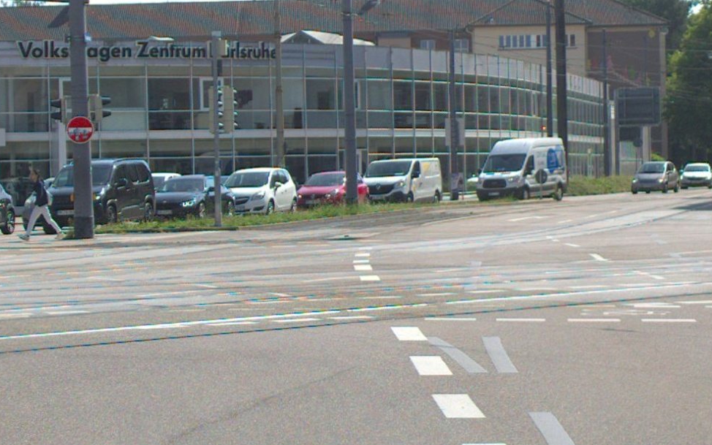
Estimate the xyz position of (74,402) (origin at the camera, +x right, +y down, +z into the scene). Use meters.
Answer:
(-1.89, 1.21, 16.82)

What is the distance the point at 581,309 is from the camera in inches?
999

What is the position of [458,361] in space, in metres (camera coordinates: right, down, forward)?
(0.82, 1.10, 19.98)

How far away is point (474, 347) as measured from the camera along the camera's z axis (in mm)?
21069

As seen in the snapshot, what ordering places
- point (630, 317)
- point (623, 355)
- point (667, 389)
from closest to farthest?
point (667, 389) → point (623, 355) → point (630, 317)

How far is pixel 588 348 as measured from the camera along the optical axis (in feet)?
69.2

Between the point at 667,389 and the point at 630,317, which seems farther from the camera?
the point at 630,317

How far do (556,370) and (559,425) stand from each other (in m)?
3.72

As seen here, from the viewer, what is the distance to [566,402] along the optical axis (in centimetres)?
1710

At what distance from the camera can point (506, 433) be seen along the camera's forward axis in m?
15.2

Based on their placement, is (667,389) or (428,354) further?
(428,354)

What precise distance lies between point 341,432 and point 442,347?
600cm

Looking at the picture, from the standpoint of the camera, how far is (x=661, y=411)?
1642 centimetres

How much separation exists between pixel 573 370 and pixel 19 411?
486 centimetres

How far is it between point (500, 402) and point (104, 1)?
39657 mm

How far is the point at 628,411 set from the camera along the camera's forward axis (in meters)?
16.4

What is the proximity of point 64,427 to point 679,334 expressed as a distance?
8.74m

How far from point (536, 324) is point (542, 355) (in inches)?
121

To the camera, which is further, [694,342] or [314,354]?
[694,342]

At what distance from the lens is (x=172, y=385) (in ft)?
58.9

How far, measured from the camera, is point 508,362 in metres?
20.0

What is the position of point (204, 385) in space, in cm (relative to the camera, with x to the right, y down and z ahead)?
(-109, 116, 1799)

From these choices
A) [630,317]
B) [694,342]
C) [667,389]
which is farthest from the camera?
[630,317]
